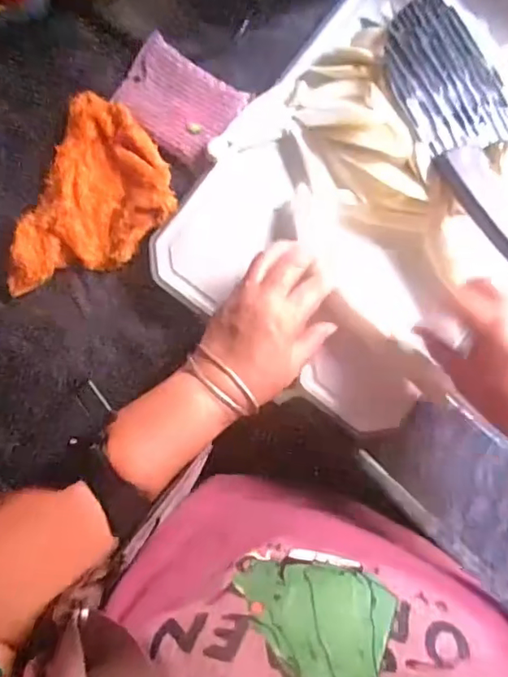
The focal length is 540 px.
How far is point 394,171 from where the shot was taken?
1.393 ft

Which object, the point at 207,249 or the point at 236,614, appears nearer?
the point at 236,614

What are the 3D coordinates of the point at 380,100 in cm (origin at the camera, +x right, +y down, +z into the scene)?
(10.0, -18.8, 42.5)

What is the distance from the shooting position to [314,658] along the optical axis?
0.226 metres

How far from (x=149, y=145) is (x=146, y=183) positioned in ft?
0.122

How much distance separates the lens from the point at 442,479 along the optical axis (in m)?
0.446

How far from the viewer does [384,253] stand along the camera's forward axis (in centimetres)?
43.4

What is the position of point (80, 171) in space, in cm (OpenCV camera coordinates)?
(-15.2, -14.7, 46.8)

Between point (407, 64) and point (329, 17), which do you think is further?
point (329, 17)

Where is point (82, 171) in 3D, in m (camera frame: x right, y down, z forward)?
(-0.150, -0.147, 0.468)

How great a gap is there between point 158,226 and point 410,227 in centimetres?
20.8

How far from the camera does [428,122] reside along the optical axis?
0.410 meters

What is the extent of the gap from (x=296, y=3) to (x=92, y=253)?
29.2 centimetres

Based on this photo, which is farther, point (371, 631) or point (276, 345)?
point (276, 345)

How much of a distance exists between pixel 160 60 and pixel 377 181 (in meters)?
0.222

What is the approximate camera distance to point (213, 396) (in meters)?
0.370

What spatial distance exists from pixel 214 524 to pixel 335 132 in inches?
12.38

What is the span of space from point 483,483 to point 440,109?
0.960ft

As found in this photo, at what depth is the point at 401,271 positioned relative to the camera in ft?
1.413

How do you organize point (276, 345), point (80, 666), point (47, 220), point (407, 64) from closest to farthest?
1. point (80, 666)
2. point (276, 345)
3. point (407, 64)
4. point (47, 220)

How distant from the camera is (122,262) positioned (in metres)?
0.472

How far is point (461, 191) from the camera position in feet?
1.305

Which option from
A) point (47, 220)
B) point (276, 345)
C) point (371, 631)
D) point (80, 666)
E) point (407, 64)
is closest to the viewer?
point (80, 666)
